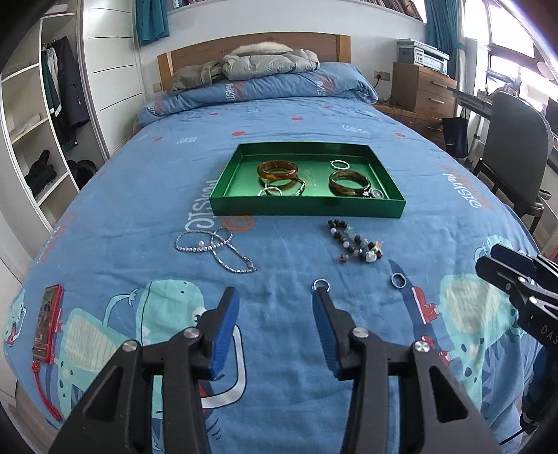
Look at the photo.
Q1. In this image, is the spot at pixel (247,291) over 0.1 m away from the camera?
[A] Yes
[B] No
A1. [A]

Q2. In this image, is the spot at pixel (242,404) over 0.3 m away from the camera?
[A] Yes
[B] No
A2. [B]

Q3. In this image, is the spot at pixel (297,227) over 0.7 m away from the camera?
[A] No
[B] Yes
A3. [A]

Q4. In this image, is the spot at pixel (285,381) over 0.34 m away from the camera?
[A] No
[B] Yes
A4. [A]

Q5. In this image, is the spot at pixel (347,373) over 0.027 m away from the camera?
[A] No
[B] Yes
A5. [B]

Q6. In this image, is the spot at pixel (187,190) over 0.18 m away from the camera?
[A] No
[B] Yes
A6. [B]

